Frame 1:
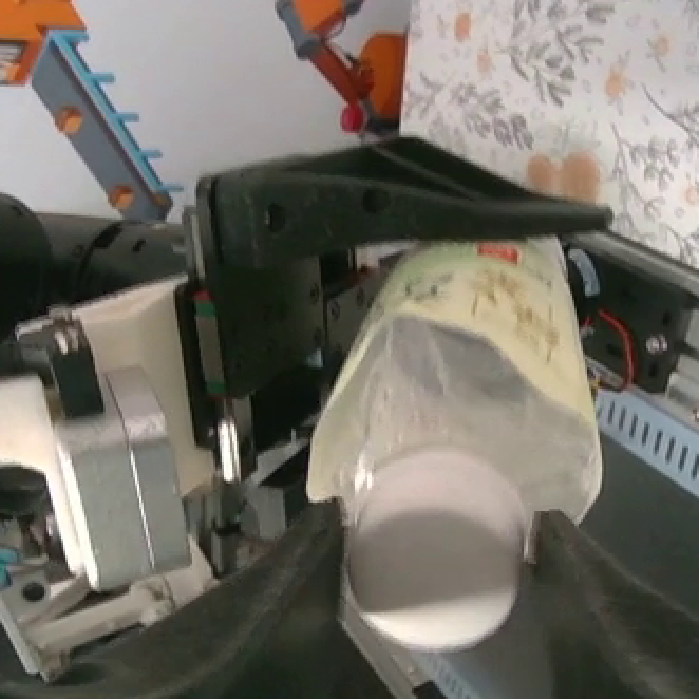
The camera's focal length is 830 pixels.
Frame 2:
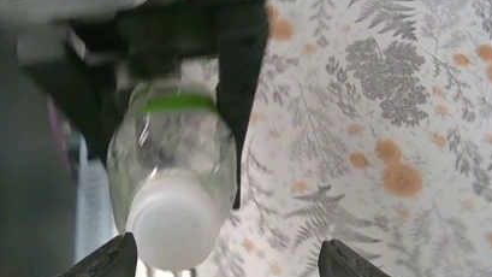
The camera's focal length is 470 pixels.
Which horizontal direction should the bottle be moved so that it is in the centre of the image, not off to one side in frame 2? Right.
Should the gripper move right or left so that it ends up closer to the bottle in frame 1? Right.
